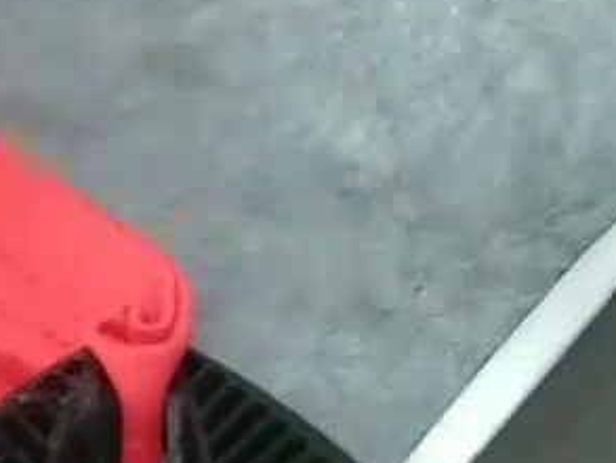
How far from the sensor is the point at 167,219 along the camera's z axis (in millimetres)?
173

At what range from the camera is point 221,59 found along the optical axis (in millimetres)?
166

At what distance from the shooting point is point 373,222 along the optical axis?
180 mm

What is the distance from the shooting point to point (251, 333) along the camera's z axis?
0.183m

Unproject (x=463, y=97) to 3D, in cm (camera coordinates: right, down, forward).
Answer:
(2.8, -2.4, 17.6)

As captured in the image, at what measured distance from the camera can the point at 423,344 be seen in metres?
0.190

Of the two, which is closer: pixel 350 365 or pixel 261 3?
pixel 261 3

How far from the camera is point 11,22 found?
158mm

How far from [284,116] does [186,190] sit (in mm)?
22

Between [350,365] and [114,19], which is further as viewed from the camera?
[350,365]

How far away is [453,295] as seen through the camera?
18.8 centimetres

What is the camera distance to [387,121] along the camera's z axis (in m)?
0.175

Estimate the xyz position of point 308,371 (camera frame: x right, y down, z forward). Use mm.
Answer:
(0, 27, 188)

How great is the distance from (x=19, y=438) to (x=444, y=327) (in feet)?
0.329

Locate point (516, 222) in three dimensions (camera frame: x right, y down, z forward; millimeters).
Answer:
(39, -2, 185)

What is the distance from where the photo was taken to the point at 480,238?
0.185 meters

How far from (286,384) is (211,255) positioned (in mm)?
31

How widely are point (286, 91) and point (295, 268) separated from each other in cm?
3.4

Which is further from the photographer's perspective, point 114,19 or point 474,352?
point 474,352

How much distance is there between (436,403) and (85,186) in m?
0.082

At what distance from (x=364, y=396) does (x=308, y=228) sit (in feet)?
0.124
